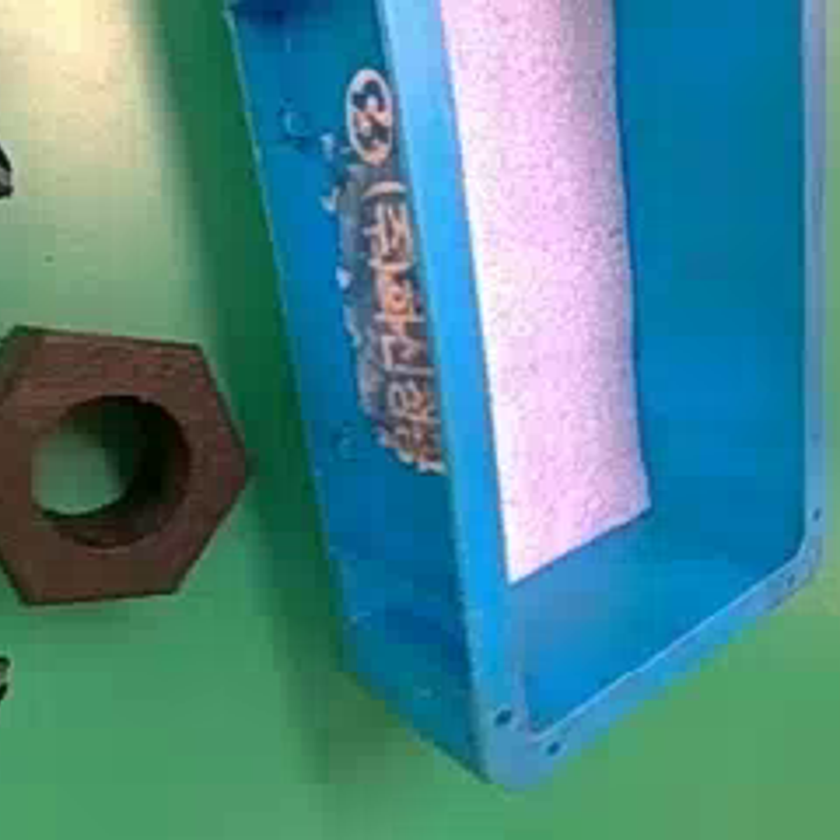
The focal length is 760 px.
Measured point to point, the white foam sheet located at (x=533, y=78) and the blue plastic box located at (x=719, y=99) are 8.7 centimetres apart.
